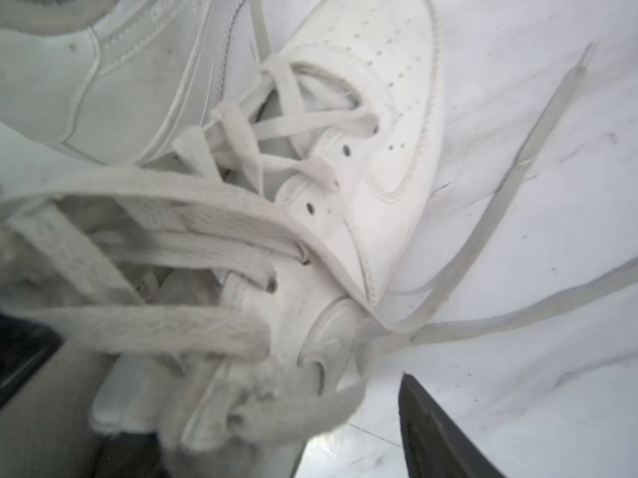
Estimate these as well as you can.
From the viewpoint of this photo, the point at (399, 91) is 4.2 in away.
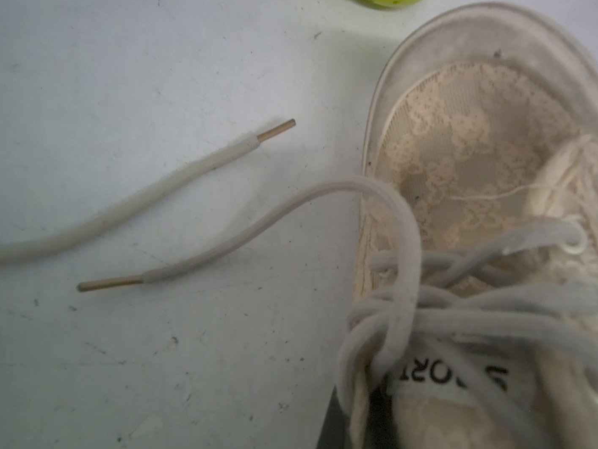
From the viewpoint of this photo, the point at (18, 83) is 5.0 in away.
